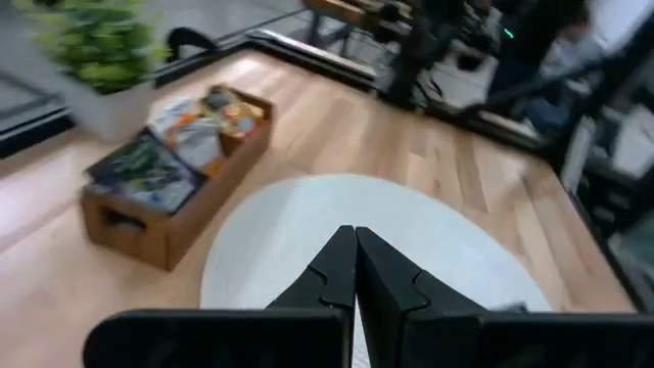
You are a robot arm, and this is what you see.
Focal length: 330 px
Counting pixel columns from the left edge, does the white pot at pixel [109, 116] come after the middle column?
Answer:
No.
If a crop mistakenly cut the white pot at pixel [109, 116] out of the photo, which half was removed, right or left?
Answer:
Left.
